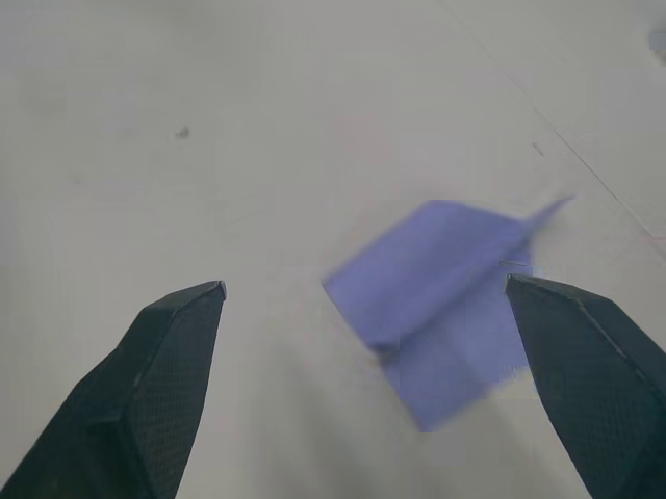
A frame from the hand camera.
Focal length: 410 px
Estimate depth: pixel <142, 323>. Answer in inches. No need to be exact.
~3 inches
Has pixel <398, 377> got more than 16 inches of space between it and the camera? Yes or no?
no
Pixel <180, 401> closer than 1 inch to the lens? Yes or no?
no
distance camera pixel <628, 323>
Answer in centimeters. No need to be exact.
~7 centimeters
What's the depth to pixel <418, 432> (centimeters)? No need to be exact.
~20 centimeters
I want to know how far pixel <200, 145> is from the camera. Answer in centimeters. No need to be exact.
~25 centimeters
